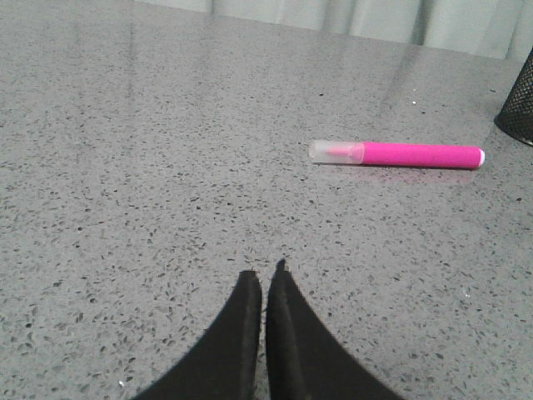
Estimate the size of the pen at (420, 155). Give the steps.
Actual span ≈ 13.3 cm
Edge pixels: (308, 151), (484, 158)
Span in pixels = √((484 - 308)² + (158 - 151)²) = 176 px
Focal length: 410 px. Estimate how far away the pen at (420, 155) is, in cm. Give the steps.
Depth = focal length × actual span / span in pixels = 410 × 13.3 / 176 = 31.0 cm
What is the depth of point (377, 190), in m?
0.266
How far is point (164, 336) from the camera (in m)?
0.156
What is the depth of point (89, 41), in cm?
40.5
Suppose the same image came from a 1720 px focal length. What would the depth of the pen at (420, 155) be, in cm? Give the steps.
Depth = focal length × actual span / span in pixels = 1720 × 13.3 / 176 = 130.0 cm
